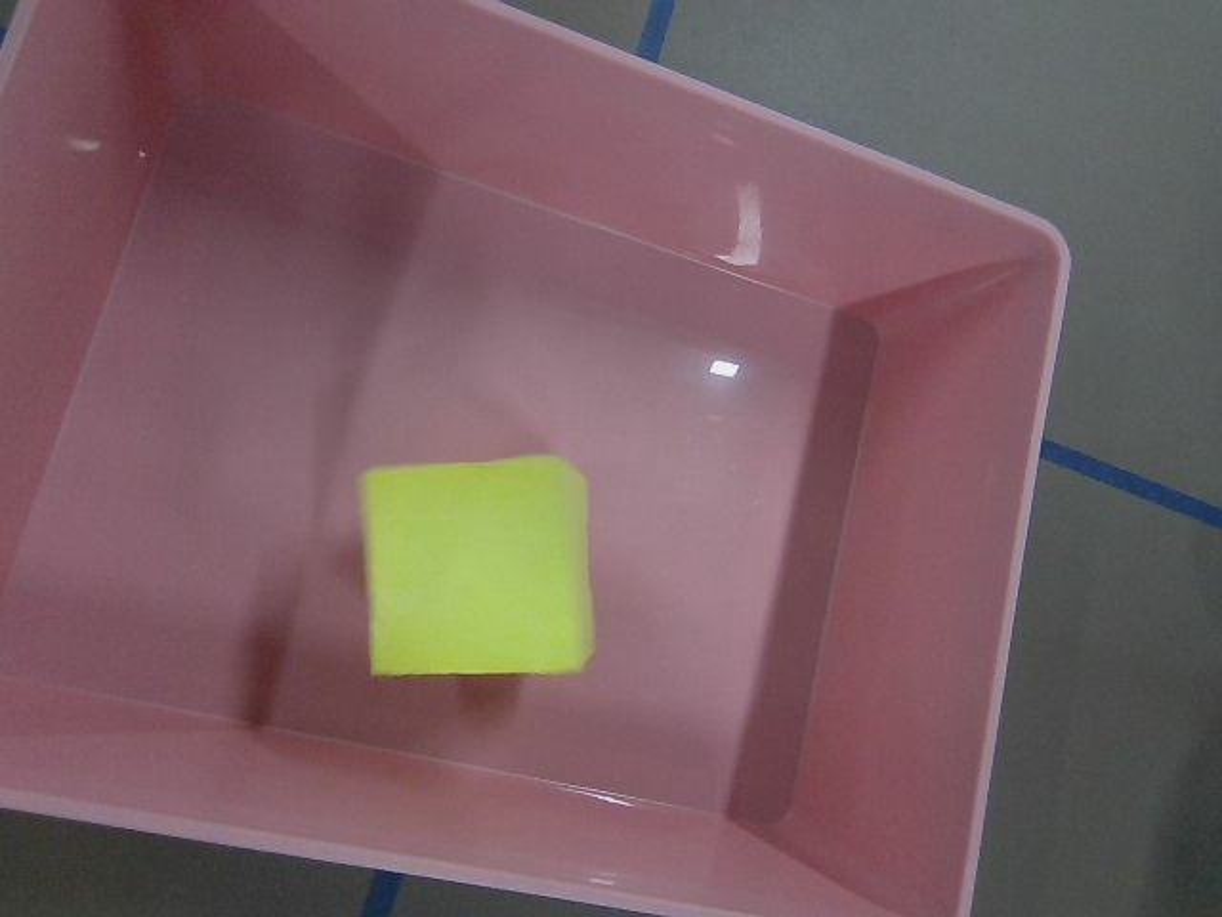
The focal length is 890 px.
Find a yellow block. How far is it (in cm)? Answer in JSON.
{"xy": [478, 568], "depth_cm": 27.9}
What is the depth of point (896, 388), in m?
0.386
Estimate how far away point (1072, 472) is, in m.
0.425
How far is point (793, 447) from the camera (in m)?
0.385
